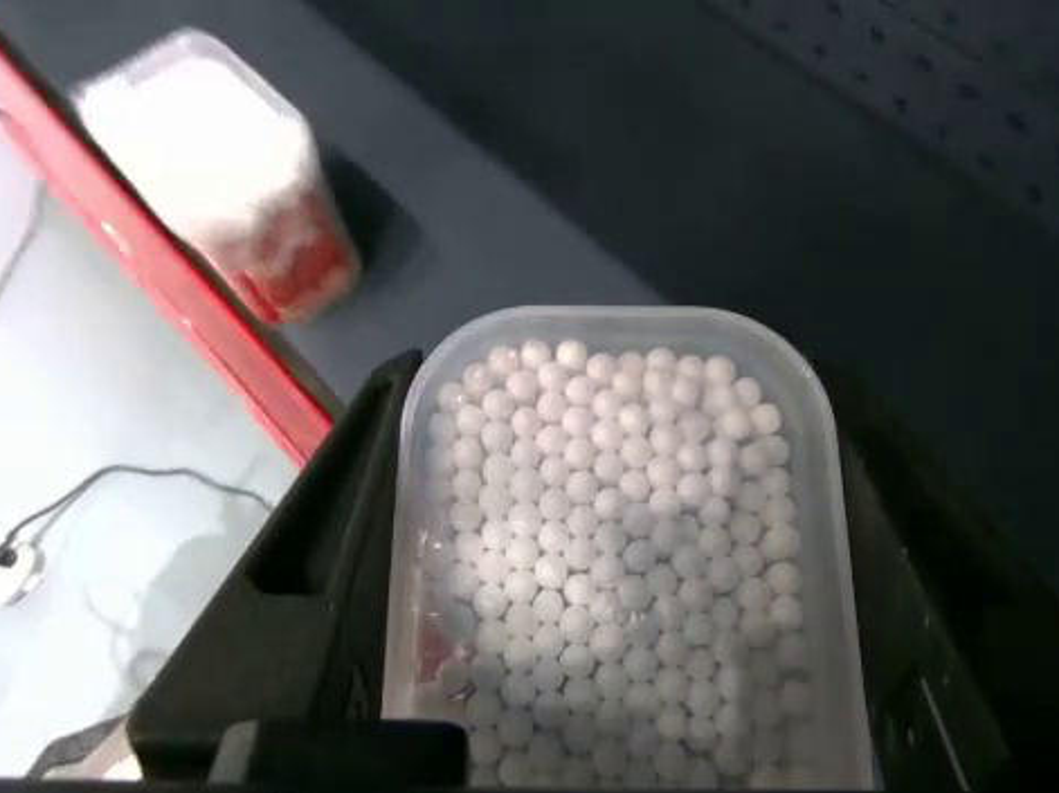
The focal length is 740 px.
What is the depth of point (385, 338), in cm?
32.9
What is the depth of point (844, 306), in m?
0.33
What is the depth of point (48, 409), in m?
1.31
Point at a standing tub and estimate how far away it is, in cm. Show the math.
Location: (216, 169)
Edge pixels: (171, 230), (295, 109)
Apparent size = sqrt((295 - 171)**2 + (230 - 109)**2) = 173 px
True size ~ 6.5 cm
Depth = focal length * true size / apparent size = 740 * 6.5 / 173 = 27.8 cm
